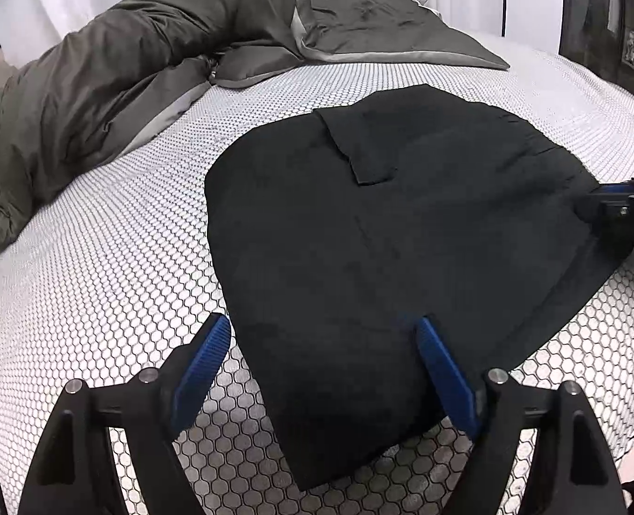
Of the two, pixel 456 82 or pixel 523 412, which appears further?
pixel 456 82

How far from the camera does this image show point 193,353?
84 millimetres

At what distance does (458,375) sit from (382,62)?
2.174 feet

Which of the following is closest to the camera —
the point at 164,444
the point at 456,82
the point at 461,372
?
the point at 164,444

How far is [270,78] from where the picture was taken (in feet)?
1.847

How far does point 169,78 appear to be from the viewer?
486mm

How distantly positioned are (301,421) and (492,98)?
0.510 m

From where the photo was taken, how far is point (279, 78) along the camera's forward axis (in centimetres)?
56.0

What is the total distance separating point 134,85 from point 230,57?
0.255 metres

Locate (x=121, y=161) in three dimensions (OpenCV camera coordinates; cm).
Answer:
(-39.1, -18.5, 45.7)

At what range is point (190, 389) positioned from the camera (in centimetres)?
7.3

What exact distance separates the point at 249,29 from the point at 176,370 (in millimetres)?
789

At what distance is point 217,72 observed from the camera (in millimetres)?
579

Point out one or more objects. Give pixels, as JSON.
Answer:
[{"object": "bed", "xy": [98, 274]}]

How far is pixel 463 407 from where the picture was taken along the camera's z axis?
64 millimetres

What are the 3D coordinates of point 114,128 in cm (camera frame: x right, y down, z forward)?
(-41.2, -25.4, 43.5)

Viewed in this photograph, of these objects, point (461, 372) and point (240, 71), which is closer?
point (461, 372)

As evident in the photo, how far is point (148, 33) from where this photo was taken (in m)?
0.409
